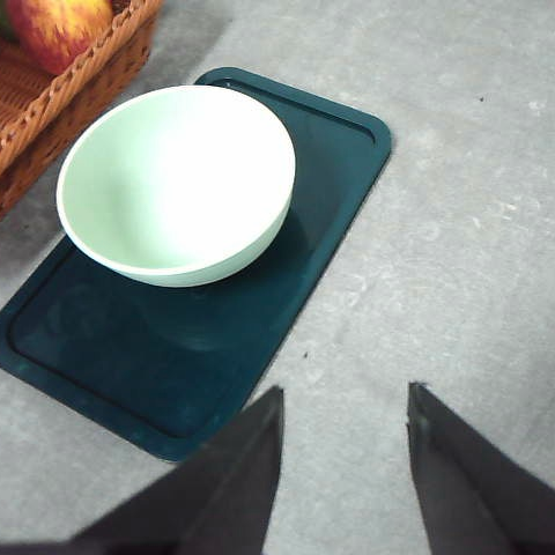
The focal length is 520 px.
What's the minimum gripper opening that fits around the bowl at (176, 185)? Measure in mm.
about 133 mm

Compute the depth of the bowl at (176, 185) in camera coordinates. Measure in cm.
about 35.1 cm

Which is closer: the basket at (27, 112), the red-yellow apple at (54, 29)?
the basket

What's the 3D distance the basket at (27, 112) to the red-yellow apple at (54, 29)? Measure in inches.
about 3.5 in

